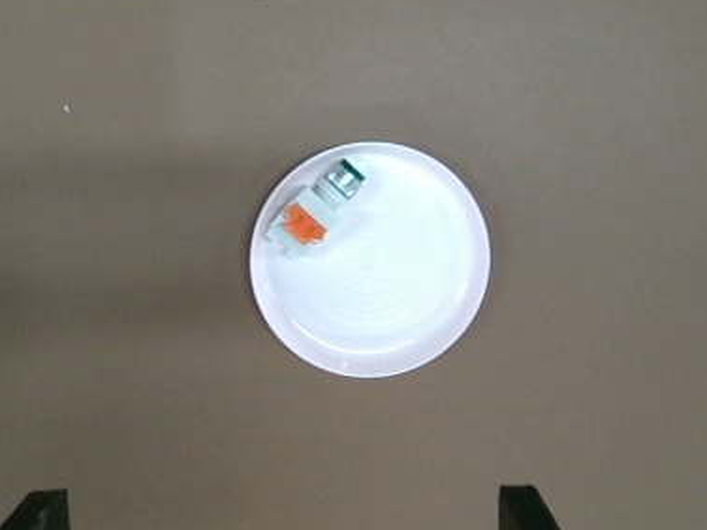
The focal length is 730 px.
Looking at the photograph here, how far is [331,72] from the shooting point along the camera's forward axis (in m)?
0.550

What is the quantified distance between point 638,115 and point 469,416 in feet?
0.912

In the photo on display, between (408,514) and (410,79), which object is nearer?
(410,79)

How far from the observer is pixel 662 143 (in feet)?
1.899

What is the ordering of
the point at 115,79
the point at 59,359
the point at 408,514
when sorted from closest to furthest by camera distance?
1. the point at 115,79
2. the point at 59,359
3. the point at 408,514

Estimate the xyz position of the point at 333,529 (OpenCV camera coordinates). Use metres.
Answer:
(-0.017, 0.224, 0.624)

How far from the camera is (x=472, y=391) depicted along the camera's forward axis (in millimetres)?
609

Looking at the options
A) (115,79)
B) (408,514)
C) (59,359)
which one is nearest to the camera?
(115,79)

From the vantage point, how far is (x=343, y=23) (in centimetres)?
54.3

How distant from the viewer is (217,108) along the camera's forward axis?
0.549 m

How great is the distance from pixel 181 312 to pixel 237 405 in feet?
0.292

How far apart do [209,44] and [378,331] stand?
260mm

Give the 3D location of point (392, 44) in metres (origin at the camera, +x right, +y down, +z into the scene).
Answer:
(0.029, -0.168, 0.549)

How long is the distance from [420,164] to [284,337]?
17.2cm

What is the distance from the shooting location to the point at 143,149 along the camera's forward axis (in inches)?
21.68

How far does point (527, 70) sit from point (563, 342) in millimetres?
223

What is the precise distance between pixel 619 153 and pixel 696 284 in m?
0.129

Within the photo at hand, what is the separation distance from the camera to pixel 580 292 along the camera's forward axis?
0.599m

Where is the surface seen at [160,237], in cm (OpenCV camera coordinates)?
(-15.1, -2.1, 56.5)

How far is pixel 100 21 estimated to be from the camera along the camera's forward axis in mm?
529

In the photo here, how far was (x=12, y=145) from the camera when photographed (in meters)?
0.543

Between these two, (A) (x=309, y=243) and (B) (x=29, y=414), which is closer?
(A) (x=309, y=243)

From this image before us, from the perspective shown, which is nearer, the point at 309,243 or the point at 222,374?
the point at 309,243
